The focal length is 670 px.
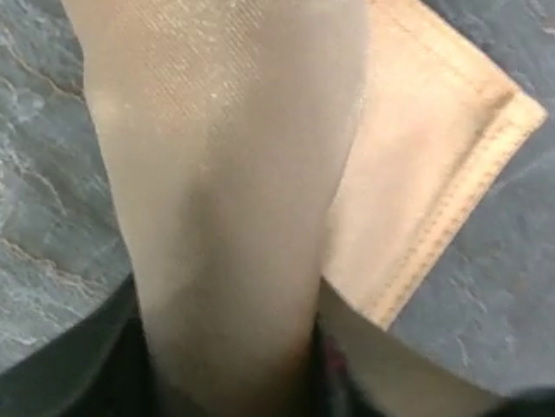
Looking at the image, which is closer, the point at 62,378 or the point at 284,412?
the point at 62,378

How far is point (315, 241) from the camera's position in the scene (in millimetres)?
107

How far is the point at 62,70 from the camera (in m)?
0.129

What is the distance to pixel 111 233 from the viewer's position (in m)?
0.146

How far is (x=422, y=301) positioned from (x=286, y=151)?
9.4 cm

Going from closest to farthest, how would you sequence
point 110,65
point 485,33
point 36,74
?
point 110,65 < point 36,74 < point 485,33

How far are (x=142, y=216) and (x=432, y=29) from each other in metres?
0.082

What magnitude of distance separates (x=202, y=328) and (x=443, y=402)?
0.039 metres

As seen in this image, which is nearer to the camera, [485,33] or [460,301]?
[485,33]

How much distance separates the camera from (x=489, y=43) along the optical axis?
153 mm

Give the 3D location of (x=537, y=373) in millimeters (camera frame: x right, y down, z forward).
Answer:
(75, 47, 200)

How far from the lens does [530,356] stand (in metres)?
0.196

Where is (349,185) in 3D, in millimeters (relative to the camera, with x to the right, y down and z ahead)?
(16, -5, 155)

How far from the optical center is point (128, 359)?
0.091 metres

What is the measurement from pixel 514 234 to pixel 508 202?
10mm

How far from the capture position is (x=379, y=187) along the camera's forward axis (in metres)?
0.158

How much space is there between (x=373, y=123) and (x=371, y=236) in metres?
0.028

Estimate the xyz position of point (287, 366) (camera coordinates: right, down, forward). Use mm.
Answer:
(1, 24, 103)

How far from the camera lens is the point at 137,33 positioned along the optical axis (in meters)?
0.093

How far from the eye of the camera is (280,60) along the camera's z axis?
9.4cm

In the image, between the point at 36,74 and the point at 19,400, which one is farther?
the point at 36,74

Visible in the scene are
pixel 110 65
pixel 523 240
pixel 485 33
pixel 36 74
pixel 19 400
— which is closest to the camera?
pixel 19 400

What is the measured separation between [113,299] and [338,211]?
6.1 centimetres
